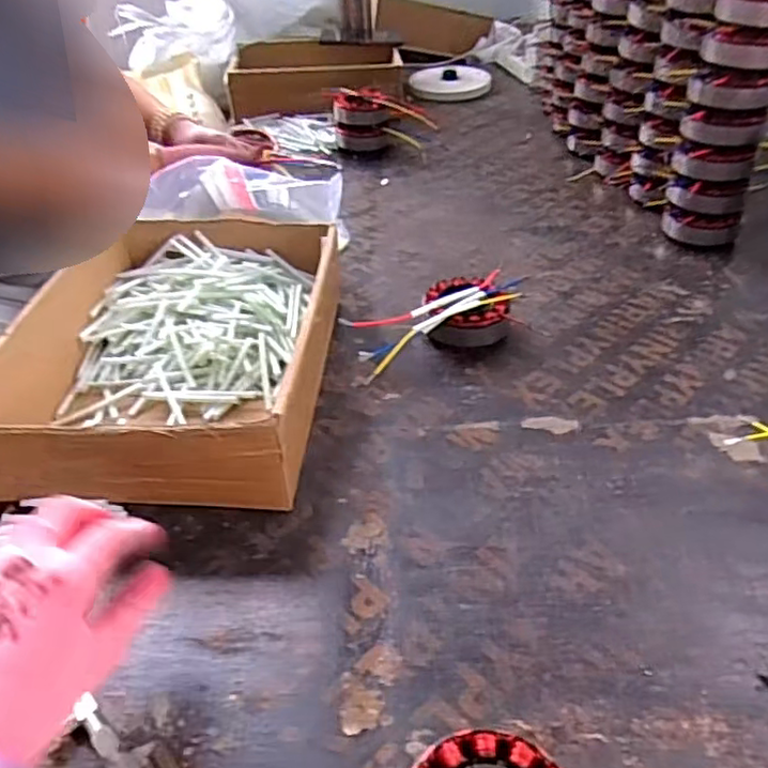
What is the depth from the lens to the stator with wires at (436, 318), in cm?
66.8
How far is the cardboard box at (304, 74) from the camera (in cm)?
122.1
